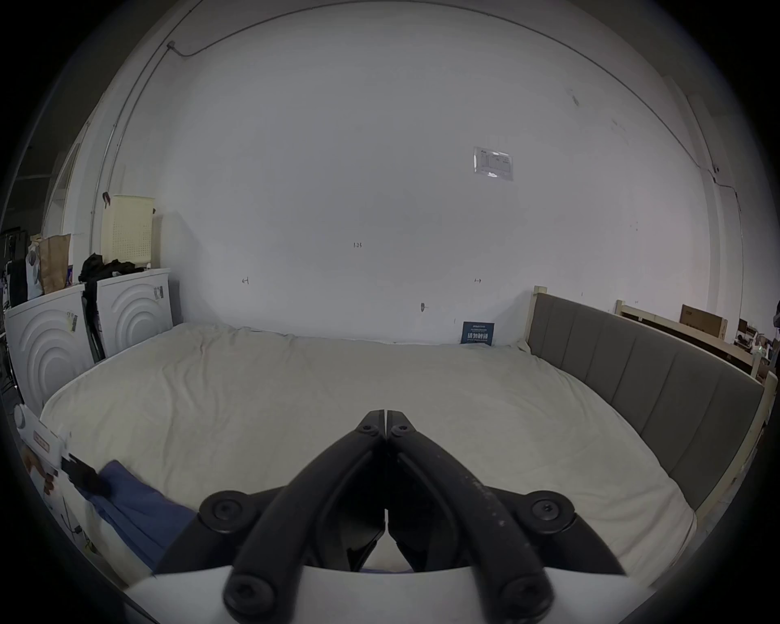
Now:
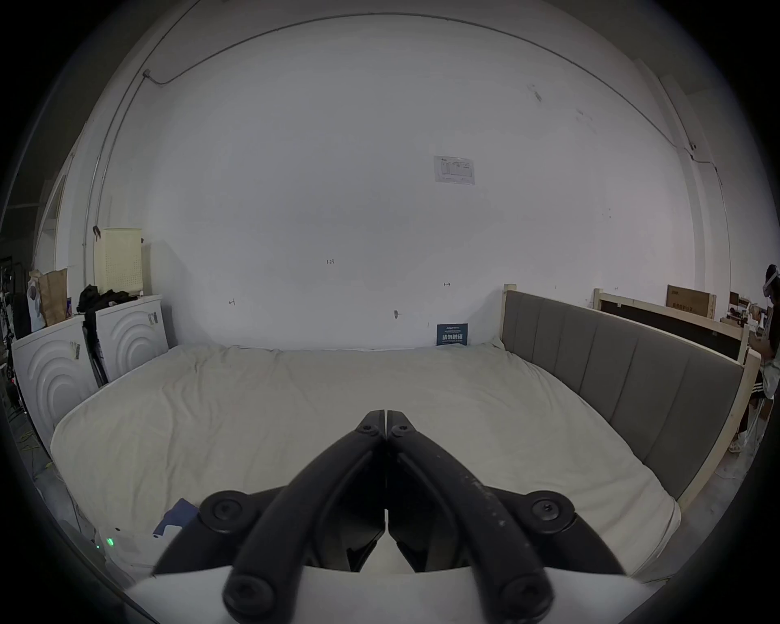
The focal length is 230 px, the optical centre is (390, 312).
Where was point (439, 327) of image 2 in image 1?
[465, 324]
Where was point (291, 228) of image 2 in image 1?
[317, 207]
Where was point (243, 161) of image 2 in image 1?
[270, 134]
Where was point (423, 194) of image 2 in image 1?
[460, 184]
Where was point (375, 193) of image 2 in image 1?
[410, 178]
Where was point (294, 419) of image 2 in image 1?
[315, 416]
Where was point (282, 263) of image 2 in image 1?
[304, 243]
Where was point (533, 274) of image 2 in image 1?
[562, 279]
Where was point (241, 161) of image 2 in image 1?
[267, 133]
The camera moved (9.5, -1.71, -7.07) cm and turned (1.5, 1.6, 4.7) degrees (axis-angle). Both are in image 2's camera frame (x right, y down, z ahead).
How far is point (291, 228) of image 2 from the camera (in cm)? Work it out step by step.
In image 1: (317, 207)
Lens distortion: too large to triangulate
Depth ≈ 112.1 cm
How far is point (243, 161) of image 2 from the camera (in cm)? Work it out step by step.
In image 1: (270, 134)
Lens distortion: too large to triangulate
Depth ≈ 101.9 cm
